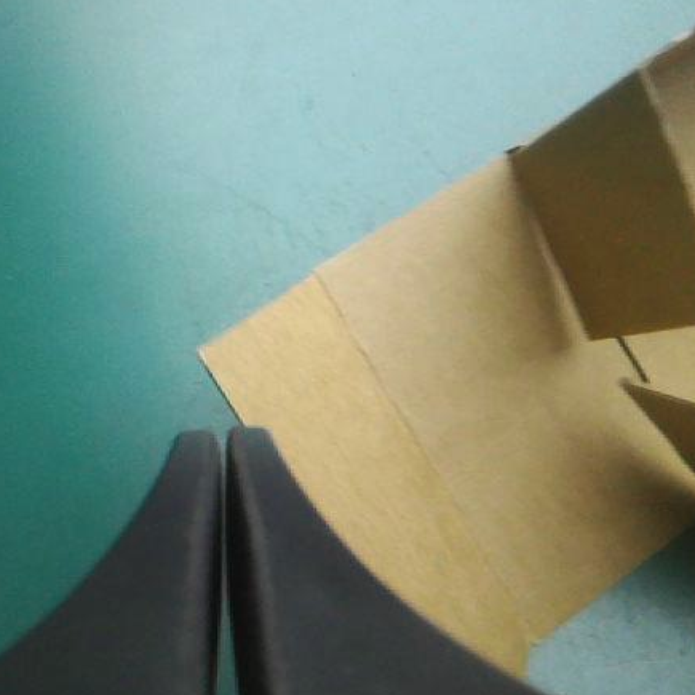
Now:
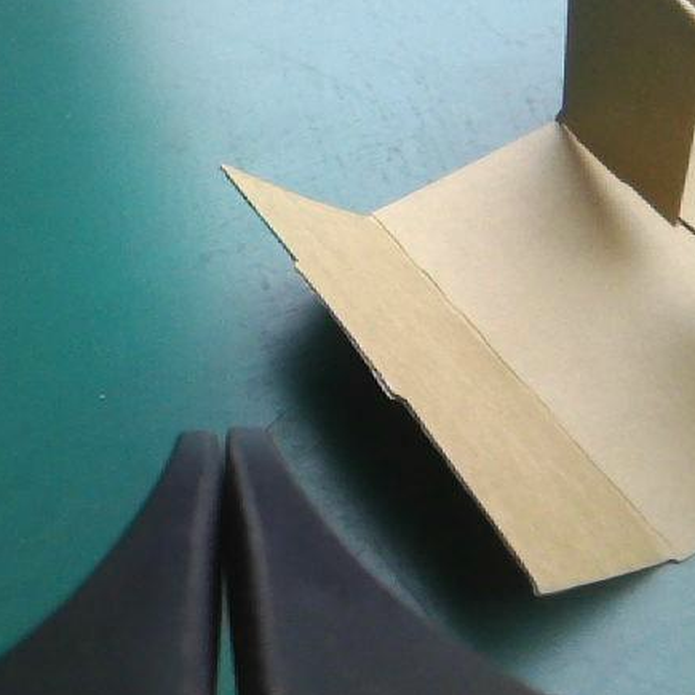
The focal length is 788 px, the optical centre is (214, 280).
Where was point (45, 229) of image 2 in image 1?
[11, 413]
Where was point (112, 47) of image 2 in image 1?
[58, 179]
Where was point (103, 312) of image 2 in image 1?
[78, 512]
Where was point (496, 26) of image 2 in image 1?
[437, 157]
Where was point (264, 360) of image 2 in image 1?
hidden
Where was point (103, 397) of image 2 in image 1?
hidden
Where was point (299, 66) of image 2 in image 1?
[250, 205]
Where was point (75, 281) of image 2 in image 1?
[47, 476]
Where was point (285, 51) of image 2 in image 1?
[234, 186]
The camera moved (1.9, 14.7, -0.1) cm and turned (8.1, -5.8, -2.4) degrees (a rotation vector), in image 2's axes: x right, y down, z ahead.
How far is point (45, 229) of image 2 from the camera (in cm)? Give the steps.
Match in image 1: (11, 413)
Lens distortion: small
Corrected for the turn = (11, 413) rotated by (-8.1, 5.8, 2.4) degrees = (81, 520)
Parallax in y = 520 - 229 = 291 px
Pixels from centre = 520 - 280 = 240 px
Depth = (focal length · move down - pixels from centre · move ahead) / parallax = (788 · 14.7 - 240 · (-0.1)) / 291 = (11583.6 - (-24)) / 291 = 11607.6 / 291 = 39.9 cm
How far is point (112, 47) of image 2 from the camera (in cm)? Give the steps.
Match in image 1: (58, 179)
Lens distortion: small
Corrected for the turn = (58, 179) rotated by (-8.1, 5.8, 2.4) degrees = (143, 287)
Parallax in y = 287 - 47 = 240 px
Pixels from centre = 287 - 280 = 7 px
Depth = (focal length · move down - pixels from centre · move ahead) / parallax = (788 · 14.7 - 7 · (-0.1)) / 240 = (11583.6 - (-0.7)) / 240 = 11584.3 / 240 = 48.3 cm
